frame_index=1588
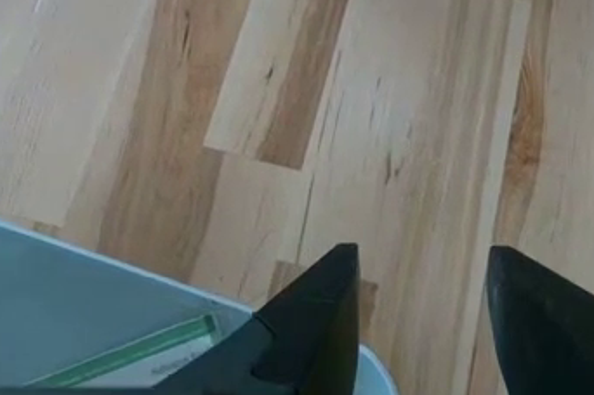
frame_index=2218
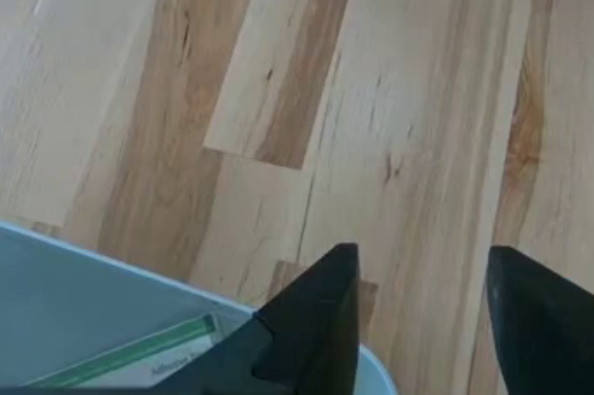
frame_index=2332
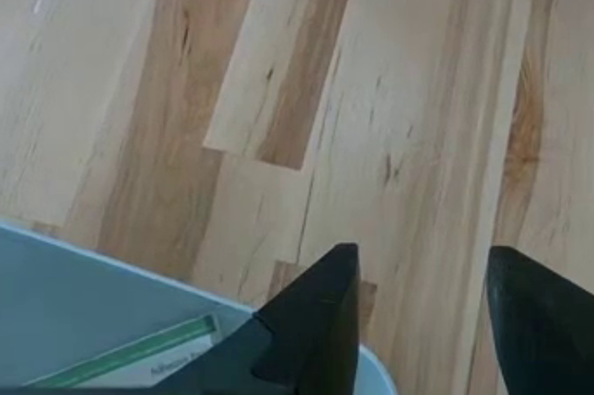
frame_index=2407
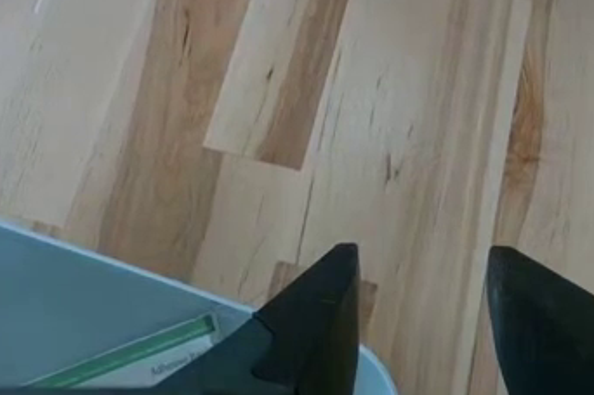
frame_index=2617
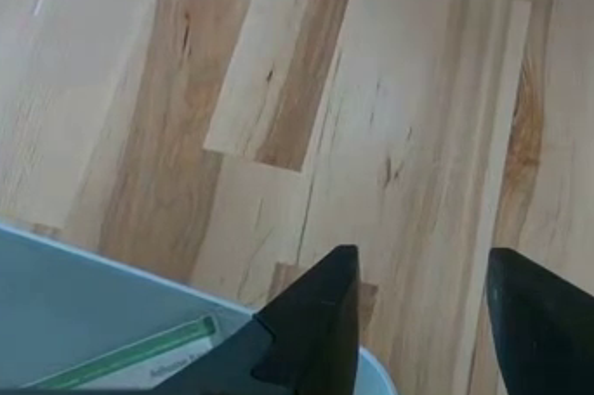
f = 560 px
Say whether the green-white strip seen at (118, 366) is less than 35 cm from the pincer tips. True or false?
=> true
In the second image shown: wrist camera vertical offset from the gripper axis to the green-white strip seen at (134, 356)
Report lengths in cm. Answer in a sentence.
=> In the gripper's frame, the green-white strip seen at (134, 356) sits relative to its pointing line, up or down, at 8.4 cm down.
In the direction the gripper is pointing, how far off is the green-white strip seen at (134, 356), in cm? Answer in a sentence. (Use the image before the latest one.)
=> Along the gripper's pointing direction, the green-white strip seen at (134, 356) lies ahead of the fingertips by 8.5 cm.
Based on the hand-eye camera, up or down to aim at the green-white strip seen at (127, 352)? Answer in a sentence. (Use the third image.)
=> For the fingers to point right at the green-white strip seen at (127, 352), the wrist-cam view says move down.
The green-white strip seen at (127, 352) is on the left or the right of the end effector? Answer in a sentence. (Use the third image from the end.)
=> In the photo, the green-white strip seen at (127, 352) is found to the left of the gripper.
